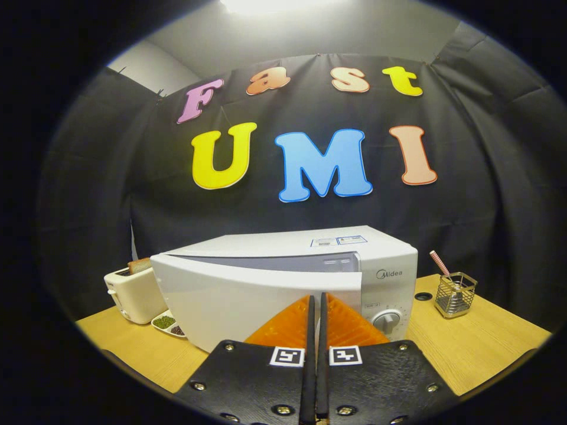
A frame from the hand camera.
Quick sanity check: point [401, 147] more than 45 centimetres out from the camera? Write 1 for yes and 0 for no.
1
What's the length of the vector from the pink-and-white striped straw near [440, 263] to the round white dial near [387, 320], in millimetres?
It's about 283 millimetres.
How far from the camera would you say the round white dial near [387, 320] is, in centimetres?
18.5 centimetres.
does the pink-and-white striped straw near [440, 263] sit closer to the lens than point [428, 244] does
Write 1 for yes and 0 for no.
1
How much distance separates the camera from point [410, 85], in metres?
About 0.593 metres from the camera.
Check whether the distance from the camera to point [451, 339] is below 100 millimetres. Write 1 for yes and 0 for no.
0
